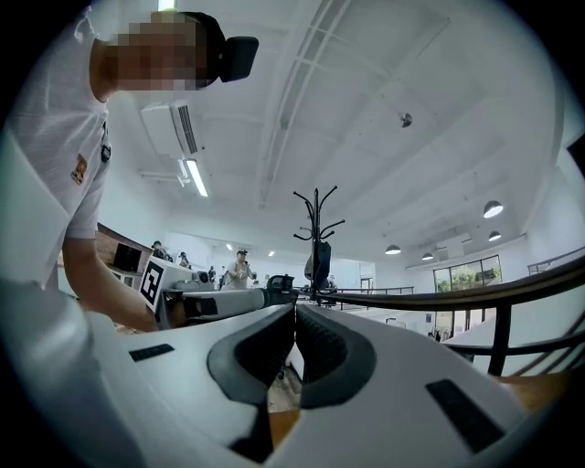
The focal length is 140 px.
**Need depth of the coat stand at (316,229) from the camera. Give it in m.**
roughly 1.01 metres

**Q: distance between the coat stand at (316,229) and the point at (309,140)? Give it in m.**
roughly 2.88 metres

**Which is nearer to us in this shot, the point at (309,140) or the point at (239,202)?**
the point at (309,140)

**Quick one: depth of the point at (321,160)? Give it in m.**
roughly 3.34 metres

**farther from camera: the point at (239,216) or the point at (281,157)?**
the point at (239,216)

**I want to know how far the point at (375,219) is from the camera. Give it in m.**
roughly 5.33 metres

